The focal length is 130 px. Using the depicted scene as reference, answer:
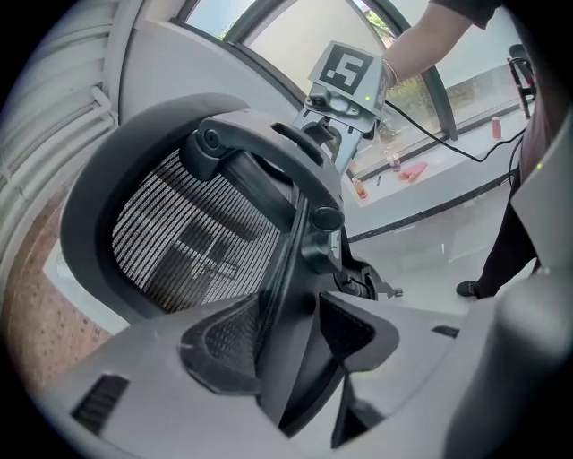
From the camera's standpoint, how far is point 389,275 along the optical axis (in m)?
0.865

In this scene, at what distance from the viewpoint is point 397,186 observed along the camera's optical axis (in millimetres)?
802

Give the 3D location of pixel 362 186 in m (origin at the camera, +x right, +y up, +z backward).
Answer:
(0.565, 0.316, -0.930)

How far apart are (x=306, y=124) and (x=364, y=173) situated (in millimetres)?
1140

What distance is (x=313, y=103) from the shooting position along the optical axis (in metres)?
0.155

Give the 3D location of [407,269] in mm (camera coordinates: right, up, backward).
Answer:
(888, -310, -784)

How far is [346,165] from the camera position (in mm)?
172

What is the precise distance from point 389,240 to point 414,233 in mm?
222

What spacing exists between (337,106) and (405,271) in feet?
3.751

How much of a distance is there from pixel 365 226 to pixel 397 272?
1.497 feet

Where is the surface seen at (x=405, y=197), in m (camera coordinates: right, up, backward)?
(0.846, 0.215, -0.785)

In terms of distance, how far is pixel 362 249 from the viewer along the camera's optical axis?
3.834 ft

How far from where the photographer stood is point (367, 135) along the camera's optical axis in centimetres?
15.9

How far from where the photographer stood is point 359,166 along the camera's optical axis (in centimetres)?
110.8

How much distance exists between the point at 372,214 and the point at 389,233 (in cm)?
27.9

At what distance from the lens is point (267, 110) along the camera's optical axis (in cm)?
60.8

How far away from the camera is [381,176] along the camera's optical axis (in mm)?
948
